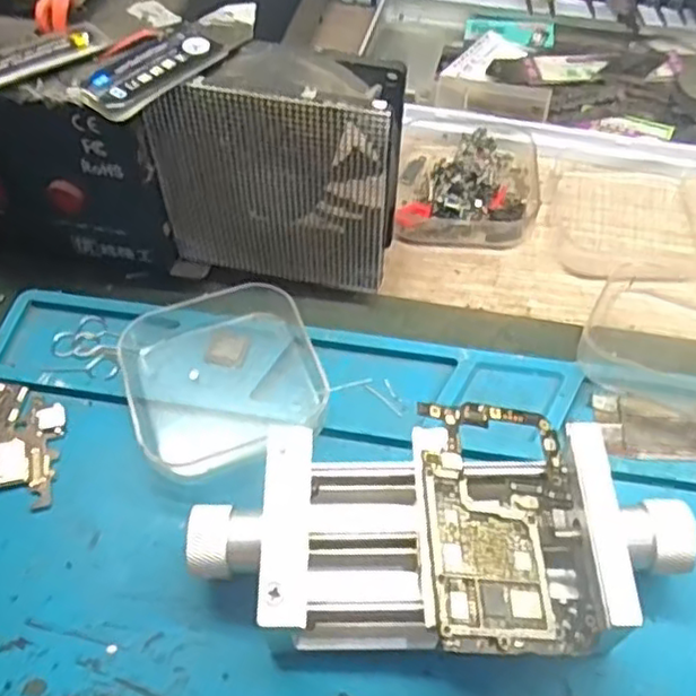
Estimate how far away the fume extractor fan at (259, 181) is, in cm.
25.8
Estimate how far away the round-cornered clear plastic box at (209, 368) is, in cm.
25.6
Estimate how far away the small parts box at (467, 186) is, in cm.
31.2
